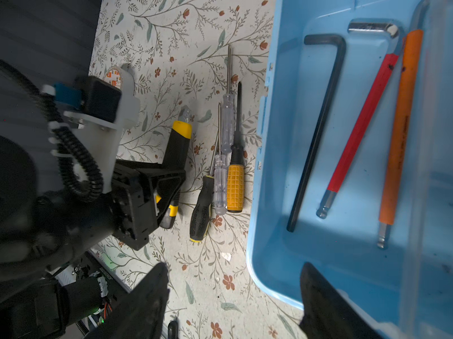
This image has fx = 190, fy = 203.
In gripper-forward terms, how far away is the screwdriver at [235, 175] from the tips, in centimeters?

14.2

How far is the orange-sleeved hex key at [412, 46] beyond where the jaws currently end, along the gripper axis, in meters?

0.125

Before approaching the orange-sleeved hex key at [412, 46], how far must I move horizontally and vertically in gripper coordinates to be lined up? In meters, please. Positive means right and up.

+0.155, +0.100

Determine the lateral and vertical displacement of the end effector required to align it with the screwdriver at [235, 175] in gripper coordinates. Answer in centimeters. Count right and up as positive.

+0.4, -2.8

